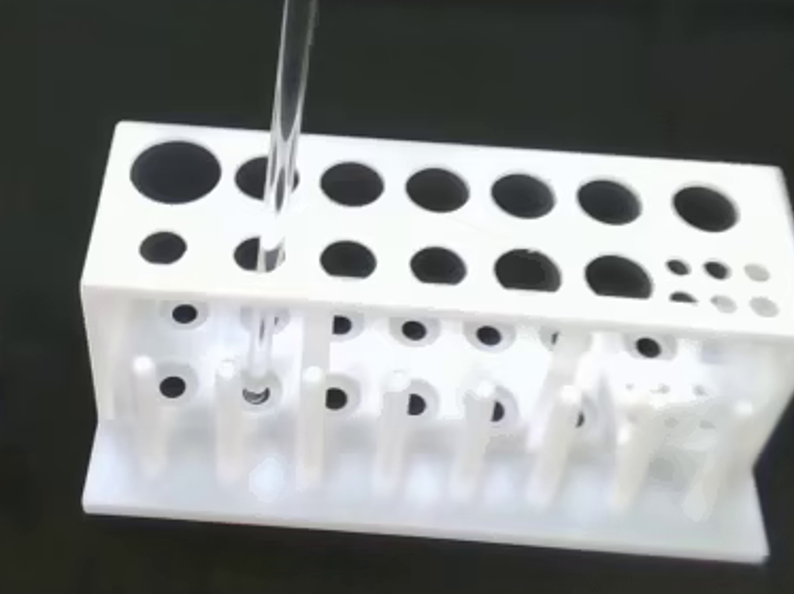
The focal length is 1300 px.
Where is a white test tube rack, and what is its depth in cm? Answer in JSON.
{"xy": [439, 339], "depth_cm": 49.0}
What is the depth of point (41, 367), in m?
0.482
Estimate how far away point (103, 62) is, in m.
0.592
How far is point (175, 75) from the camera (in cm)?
58.9
